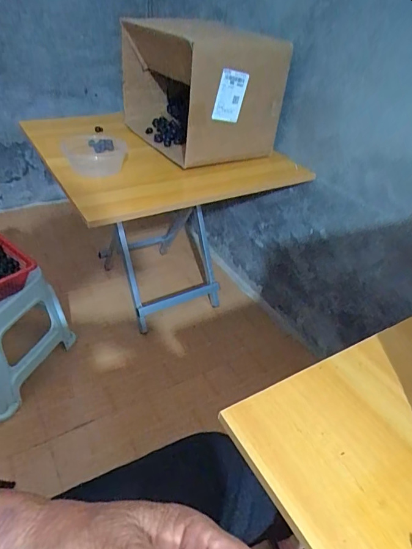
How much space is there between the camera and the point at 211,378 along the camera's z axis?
1100mm

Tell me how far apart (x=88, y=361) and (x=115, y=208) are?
0.52 meters

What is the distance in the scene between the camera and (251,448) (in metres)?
0.41

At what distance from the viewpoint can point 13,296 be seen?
0.87m

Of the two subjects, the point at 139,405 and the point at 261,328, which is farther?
the point at 261,328

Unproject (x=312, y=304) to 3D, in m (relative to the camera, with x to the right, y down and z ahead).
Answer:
(0.326, 0.091, 1.191)

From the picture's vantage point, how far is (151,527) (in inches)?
7.68

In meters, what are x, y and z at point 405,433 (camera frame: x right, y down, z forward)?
(0.229, 0.183, 0.446)

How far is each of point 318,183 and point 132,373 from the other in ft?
2.38

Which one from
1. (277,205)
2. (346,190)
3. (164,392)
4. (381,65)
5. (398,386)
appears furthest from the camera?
(277,205)

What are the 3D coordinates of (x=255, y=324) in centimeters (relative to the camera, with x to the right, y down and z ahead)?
(16.1, 16.3, 125.4)

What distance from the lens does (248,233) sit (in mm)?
1332

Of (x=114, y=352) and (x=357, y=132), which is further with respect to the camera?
(x=114, y=352)

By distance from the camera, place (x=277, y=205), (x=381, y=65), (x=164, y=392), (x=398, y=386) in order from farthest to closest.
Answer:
1. (x=277, y=205)
2. (x=164, y=392)
3. (x=381, y=65)
4. (x=398, y=386)

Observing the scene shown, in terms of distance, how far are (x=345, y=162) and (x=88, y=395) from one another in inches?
34.61

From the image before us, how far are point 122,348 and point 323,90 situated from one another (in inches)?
34.68

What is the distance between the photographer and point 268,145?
107.0 cm

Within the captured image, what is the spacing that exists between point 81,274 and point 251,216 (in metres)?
0.63

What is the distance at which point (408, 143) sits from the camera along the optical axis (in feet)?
2.63

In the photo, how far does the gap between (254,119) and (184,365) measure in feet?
2.28

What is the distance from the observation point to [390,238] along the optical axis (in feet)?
2.90

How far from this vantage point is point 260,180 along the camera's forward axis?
93.7 cm

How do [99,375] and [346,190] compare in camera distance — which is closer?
[346,190]
